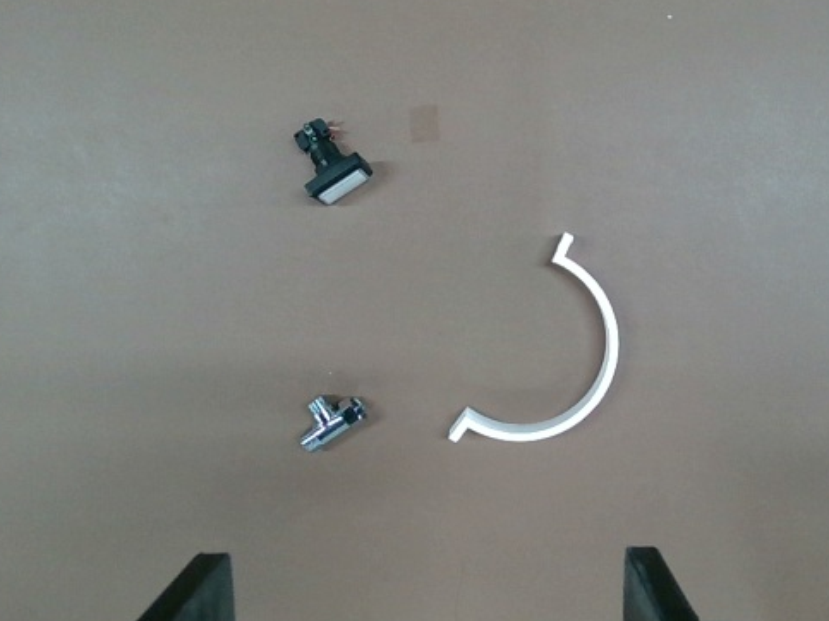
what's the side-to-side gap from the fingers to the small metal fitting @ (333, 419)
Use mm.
Left: 107 millimetres
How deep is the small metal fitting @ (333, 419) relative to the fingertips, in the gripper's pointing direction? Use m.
0.384 metres
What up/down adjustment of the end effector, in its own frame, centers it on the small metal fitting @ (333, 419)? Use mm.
Down: 59 millimetres
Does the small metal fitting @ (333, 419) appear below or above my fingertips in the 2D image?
Above
